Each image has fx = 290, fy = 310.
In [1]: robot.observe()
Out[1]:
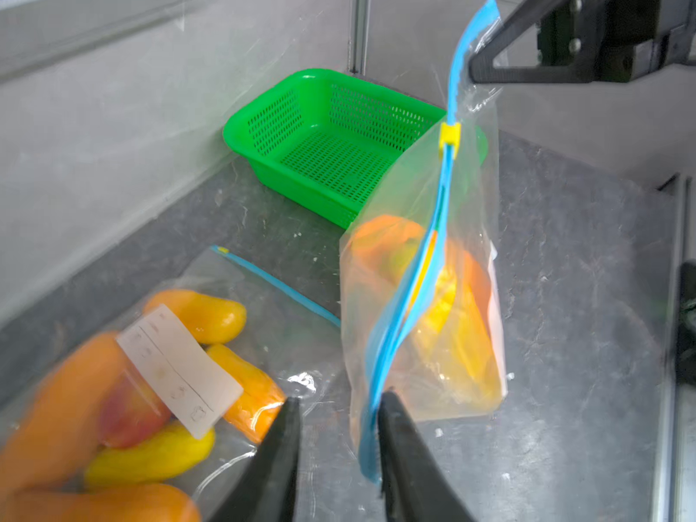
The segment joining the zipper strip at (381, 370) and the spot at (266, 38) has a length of 0.636 m.
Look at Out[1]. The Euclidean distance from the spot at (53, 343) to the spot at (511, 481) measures 0.551 m.
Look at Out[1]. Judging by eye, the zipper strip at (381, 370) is 0.086 m from the camera.
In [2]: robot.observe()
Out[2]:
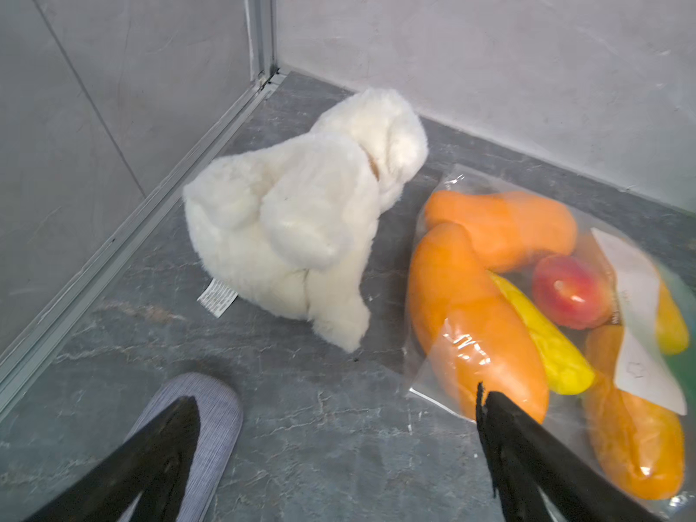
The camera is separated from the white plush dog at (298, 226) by 0.155 m.
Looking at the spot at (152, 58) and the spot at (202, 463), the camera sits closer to the spot at (202, 463).
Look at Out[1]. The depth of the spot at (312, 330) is 0.378 m.
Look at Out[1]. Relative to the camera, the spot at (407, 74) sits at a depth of 0.752 m.
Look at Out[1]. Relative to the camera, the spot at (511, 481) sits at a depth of 0.311 m.
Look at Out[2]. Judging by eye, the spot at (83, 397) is 0.208 m from the camera.
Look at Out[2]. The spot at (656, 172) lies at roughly 0.438 m from the camera.
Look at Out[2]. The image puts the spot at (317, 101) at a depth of 0.421 m.
